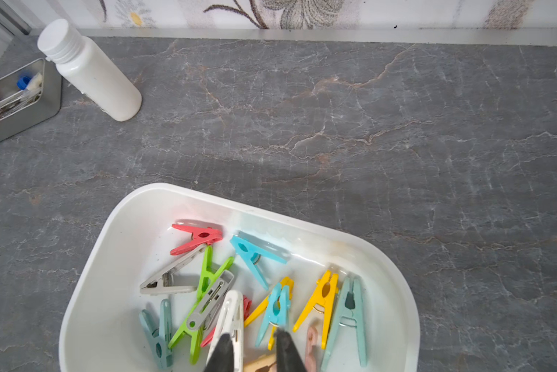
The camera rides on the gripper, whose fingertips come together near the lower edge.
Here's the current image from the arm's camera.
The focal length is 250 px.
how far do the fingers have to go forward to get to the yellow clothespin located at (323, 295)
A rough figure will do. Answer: 9cm
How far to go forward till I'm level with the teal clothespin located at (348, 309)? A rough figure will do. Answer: 8cm
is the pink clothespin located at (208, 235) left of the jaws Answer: yes
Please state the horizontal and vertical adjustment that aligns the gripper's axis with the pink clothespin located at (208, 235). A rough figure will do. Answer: 4cm left; 5cm down
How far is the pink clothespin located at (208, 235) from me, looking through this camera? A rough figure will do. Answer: 25cm
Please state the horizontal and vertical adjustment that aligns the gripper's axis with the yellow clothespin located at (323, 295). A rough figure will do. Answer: 6cm right; 6cm down
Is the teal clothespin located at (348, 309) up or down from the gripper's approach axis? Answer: down
